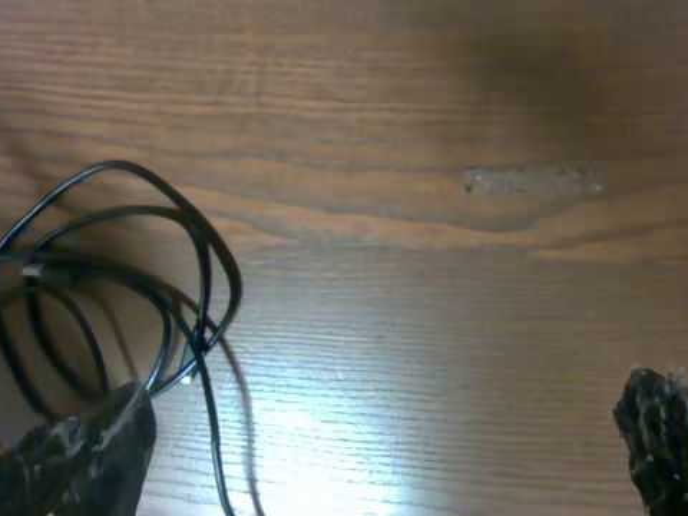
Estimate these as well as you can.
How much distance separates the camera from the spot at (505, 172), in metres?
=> approx. 0.272 m
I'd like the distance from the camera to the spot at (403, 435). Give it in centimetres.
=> approx. 28.5 cm
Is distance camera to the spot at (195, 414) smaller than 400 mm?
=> yes
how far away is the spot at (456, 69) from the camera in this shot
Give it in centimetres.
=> approx. 27.4 cm
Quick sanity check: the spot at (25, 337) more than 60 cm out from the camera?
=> no
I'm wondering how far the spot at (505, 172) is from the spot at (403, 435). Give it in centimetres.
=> approx. 17.1 cm
